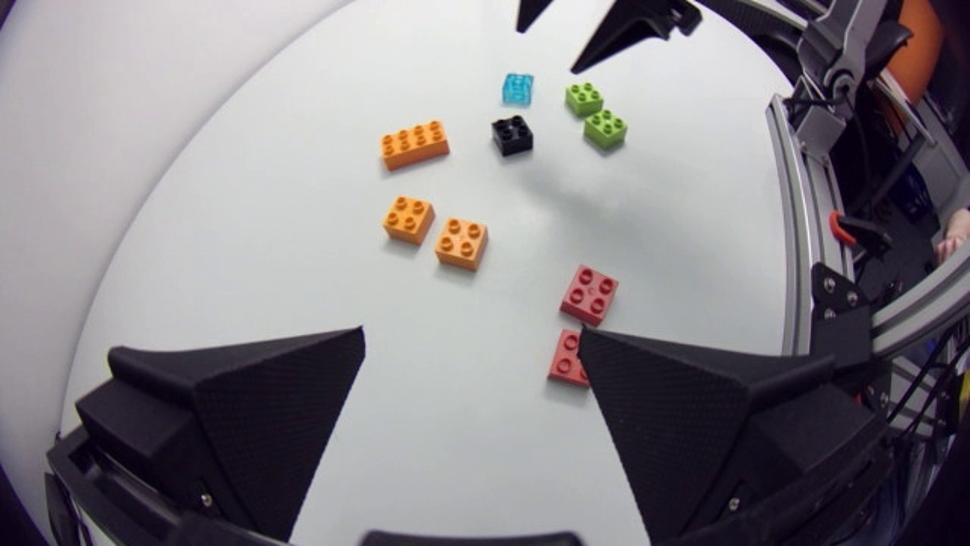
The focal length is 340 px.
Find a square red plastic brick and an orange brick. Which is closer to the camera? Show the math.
Square red plastic brick: pixel (587, 298), depth ≈ 22.3 cm
Orange brick: pixel (419, 143), depth ≈ 31.1 cm
Comparison: 22.3 < 31.1
Closer to the camera: square red plastic brick
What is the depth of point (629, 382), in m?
0.079
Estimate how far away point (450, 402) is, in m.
0.218
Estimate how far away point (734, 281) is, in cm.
22.6
